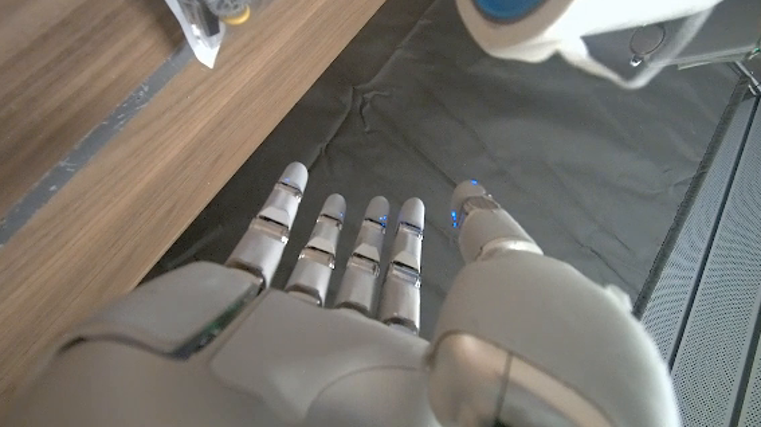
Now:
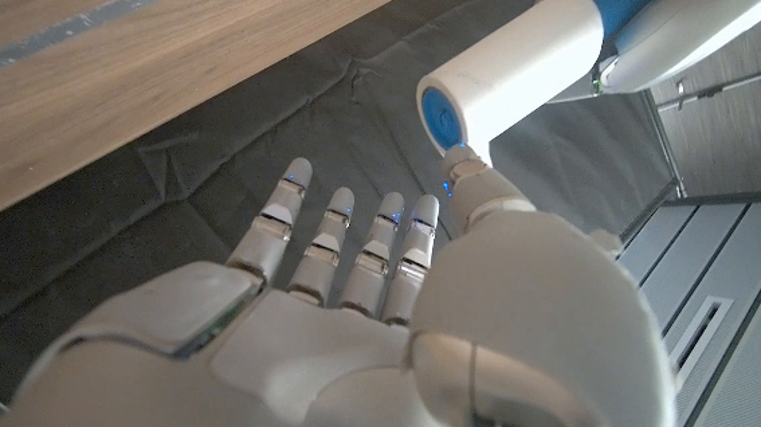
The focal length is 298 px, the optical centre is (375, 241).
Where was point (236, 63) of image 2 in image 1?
[241, 141]
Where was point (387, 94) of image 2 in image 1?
[400, 110]
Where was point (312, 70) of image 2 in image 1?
[316, 116]
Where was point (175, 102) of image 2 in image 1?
[190, 206]
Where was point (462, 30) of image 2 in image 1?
[457, 12]
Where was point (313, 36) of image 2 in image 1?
[308, 81]
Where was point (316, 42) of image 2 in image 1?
[312, 86]
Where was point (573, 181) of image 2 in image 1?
[628, 124]
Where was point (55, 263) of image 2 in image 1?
hidden
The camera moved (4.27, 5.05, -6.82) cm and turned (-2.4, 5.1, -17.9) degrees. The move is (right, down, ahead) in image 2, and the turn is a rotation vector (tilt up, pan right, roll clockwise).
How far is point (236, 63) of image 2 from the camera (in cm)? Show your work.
Match in image 1: (241, 141)
Lens distortion: small, but non-square pixels can throw off triangulation
Depth by eye ≈ 44.5 cm
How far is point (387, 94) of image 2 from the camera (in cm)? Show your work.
Match in image 1: (400, 110)
Lens distortion: small, but non-square pixels can throw off triangulation
Depth by eye ≈ 61.2 cm
